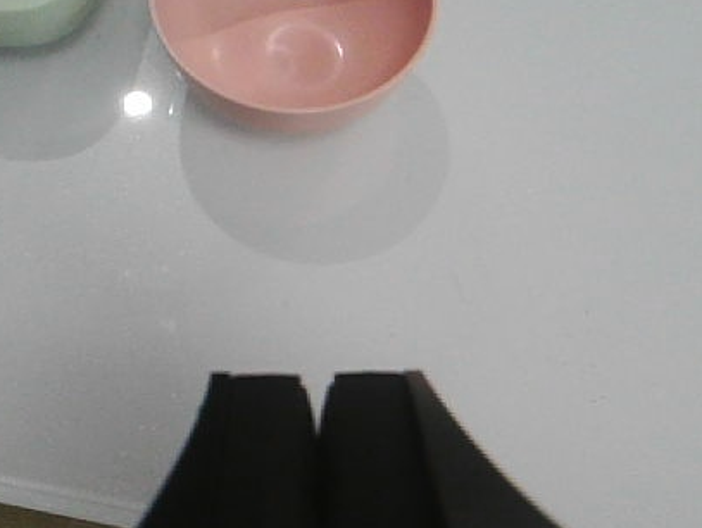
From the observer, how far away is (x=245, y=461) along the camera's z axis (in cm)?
9.3

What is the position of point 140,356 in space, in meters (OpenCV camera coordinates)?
(-0.093, 0.041, 0.375)

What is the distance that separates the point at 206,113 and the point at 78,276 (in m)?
0.11

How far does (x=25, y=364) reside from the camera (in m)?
0.37

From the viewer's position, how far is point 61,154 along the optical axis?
408 mm

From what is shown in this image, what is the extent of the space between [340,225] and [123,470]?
148mm

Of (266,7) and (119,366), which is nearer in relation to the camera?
(119,366)

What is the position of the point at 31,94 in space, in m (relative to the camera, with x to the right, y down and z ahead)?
(-0.162, -0.086, 0.419)

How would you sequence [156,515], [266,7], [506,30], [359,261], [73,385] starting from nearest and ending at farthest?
[156,515]
[73,385]
[359,261]
[266,7]
[506,30]

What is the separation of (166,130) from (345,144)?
9.1 cm

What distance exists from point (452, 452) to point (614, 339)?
1.077 ft

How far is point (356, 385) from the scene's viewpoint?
0.11m

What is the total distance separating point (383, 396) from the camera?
4.28 inches

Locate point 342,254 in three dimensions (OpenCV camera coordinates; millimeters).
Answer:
(-4, -5, 405)

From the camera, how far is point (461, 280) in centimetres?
40.6

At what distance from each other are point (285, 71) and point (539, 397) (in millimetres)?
198

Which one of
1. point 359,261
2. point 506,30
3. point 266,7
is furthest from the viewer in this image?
point 506,30

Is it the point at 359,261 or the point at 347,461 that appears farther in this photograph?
the point at 359,261

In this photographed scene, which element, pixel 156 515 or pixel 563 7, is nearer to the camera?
pixel 156 515

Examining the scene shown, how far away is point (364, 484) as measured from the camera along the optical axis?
0.09m

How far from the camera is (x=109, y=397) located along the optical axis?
367 mm

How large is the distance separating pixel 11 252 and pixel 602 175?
0.29 m

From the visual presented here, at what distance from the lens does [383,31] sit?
0.43 m
